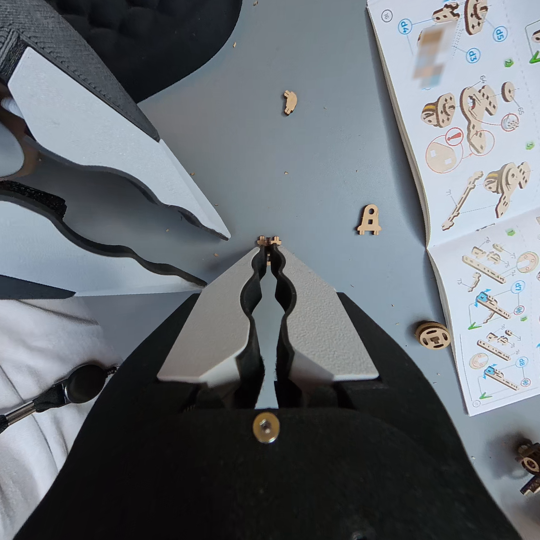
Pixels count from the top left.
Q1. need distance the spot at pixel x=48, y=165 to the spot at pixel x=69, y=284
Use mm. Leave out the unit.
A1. 111

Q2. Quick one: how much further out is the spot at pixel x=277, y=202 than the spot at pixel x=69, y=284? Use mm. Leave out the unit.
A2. 62

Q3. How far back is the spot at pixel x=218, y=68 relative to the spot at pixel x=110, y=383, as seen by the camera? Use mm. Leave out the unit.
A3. 74

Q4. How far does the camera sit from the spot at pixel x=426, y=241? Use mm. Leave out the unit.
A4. 159

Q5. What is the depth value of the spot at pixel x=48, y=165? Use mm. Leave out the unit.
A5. 146

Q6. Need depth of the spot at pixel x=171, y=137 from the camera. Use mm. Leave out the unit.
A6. 144

